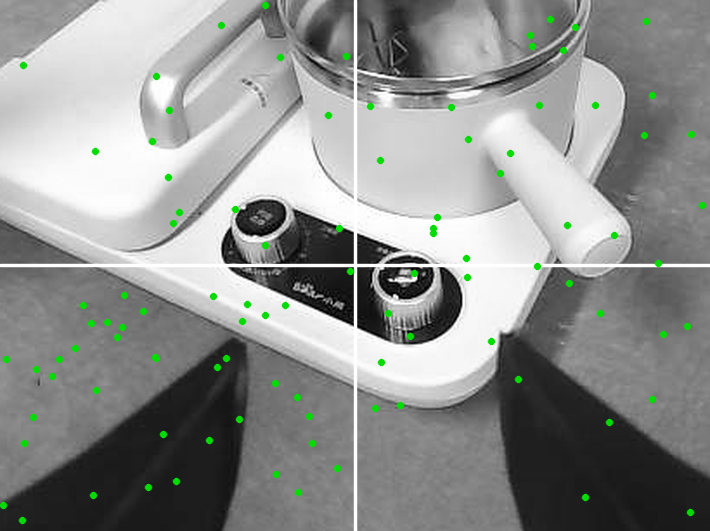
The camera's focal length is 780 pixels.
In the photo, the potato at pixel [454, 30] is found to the right of the gripper.
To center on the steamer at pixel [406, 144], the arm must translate right.
